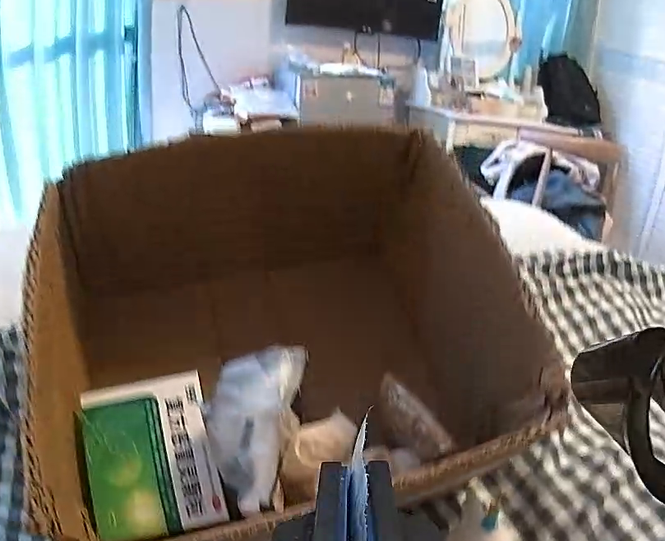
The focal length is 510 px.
<question>Find the open cardboard box. Give the pixel, then the depth in cm. Write 'absent' for anything that's not in the picture.</question>
<answer>(286,246), 39.8 centimeters</answer>
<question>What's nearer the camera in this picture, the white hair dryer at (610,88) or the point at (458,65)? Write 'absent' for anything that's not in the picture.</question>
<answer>absent</answer>
<question>Could you estimate how far the green medicine carton at (138,460) is from the camera? Write 'absent' for anything that's not in the picture.</question>
<answer>The green medicine carton at (138,460) sits about 24.5 centimeters away.</answer>
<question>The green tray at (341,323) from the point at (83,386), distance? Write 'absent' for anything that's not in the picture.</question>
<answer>absent</answer>
